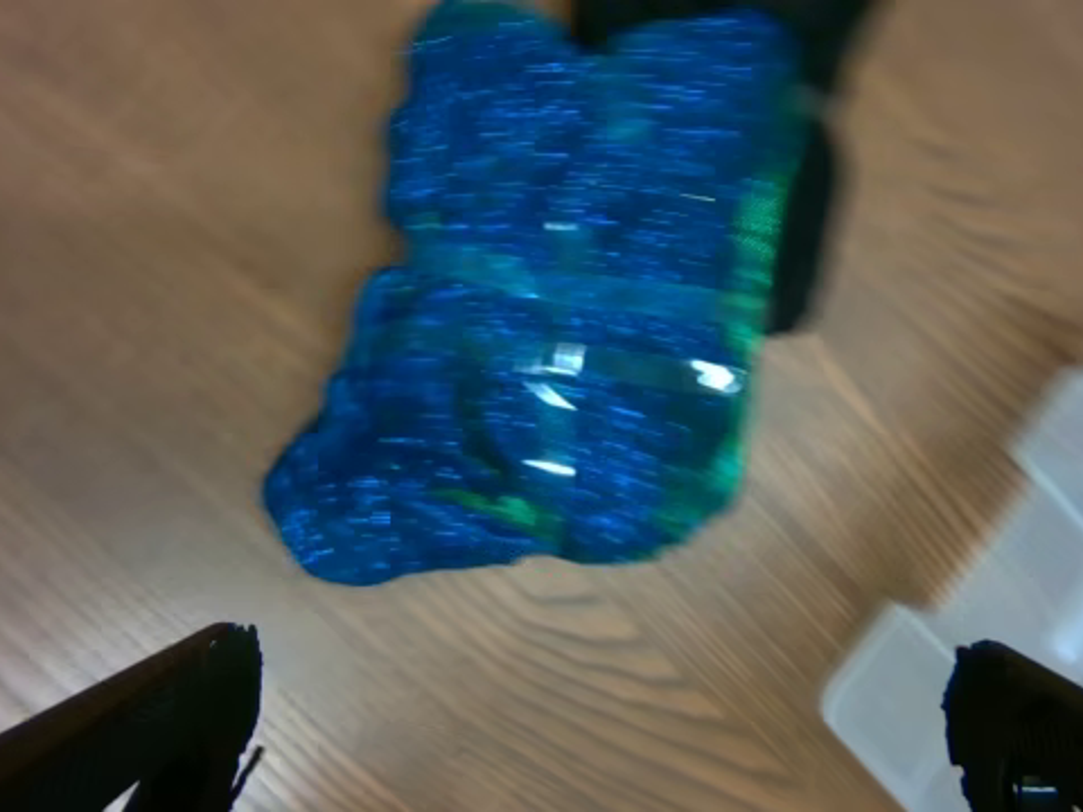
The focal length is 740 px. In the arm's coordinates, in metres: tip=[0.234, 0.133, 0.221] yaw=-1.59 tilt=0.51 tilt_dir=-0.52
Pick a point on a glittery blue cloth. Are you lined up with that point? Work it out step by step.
Glittery blue cloth: pixel (524, 431)
Where the gripper would land: (473, 485)
Gap right in the picture: about 0.020 m
Gap up in the picture: about 0.021 m
Picture right, in the arm's axes = (cos(yaw), sin(yaw)) = (cos(-1.59), sin(-1.59)) = (-0.019, -1.000)
Picture up, in the arm's axes = (-sin(yaw), cos(yaw)) = (1.000, -0.019)
Move = gap right * picture right + gap up * picture up = 0.020 * (-0.019, -1.000) + 0.021 * (1.000, -0.019) = (0.021, -0.020) m
Target = tip + move = (0.234, 0.133) + (0.021, -0.020) = (0.255, 0.113) m
Length of the move = sqrt(0.021^2 + (-0.020)^2) = 0.029 m
Lined up (within 0.02 m)? 0.029 >= 0.02, so no
